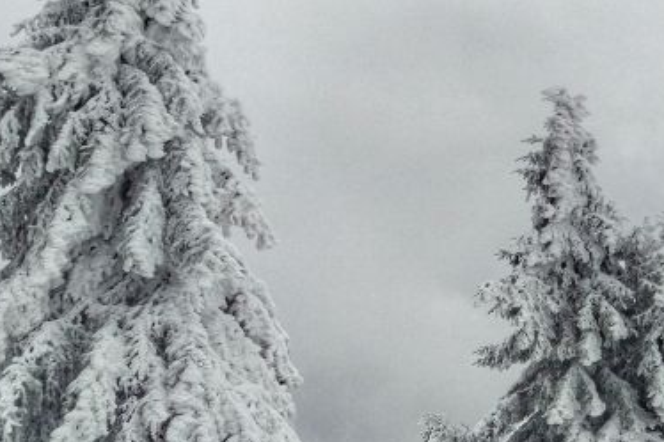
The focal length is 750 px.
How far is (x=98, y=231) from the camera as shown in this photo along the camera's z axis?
978cm

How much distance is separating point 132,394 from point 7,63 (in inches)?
166

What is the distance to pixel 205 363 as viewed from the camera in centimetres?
888

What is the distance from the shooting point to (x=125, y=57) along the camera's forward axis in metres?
10.4

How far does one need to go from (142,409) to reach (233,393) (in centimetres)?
107

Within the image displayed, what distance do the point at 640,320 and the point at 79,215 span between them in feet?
31.7

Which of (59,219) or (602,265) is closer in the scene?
(59,219)

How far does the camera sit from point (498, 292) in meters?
13.4

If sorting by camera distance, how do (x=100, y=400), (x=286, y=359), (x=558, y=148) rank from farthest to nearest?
(x=558, y=148) → (x=286, y=359) → (x=100, y=400)

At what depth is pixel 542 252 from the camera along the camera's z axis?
13894 millimetres

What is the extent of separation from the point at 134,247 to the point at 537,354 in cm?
783

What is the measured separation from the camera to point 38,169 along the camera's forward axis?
31.5 feet

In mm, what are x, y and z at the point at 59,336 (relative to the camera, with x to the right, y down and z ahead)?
(-3212, 1369, 8907)

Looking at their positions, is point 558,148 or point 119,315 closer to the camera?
point 119,315

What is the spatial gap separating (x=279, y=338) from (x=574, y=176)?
293 inches

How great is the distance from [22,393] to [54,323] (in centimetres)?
98

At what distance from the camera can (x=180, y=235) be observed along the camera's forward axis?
9.39 metres

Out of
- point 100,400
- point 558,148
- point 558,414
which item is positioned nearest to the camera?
point 100,400

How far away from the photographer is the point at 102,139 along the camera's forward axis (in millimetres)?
9423

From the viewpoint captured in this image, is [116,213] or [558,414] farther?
[558,414]

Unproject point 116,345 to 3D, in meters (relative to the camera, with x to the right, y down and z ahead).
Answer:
(-2.52, 1.46, 8.80)

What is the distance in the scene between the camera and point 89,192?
902 cm

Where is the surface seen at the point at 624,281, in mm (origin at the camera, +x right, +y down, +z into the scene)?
(5705, 1177, 14292)
